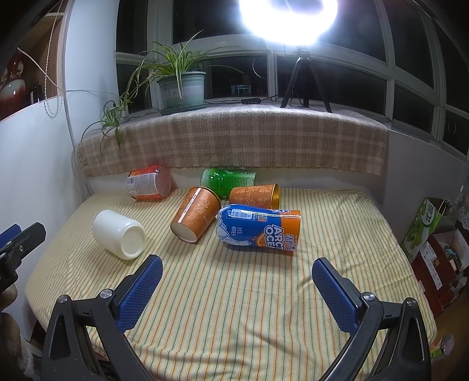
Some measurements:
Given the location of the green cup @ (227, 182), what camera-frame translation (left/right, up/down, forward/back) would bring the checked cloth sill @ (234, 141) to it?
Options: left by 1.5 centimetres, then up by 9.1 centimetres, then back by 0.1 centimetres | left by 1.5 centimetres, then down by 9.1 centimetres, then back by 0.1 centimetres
left by 1.5 centimetres, then down by 9.1 centimetres, then back by 0.1 centimetres
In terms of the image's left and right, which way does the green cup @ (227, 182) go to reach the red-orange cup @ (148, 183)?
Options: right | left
left
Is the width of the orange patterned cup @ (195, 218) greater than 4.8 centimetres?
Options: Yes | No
Yes
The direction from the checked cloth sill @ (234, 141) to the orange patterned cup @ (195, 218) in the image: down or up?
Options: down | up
down
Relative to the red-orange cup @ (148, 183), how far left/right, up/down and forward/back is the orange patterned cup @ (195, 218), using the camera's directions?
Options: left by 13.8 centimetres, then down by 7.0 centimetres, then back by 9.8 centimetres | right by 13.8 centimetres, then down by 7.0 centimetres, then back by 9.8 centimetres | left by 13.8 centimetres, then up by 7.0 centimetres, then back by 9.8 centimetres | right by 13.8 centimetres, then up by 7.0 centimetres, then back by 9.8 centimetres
right by 13.8 centimetres, then down by 7.0 centimetres, then back by 9.8 centimetres
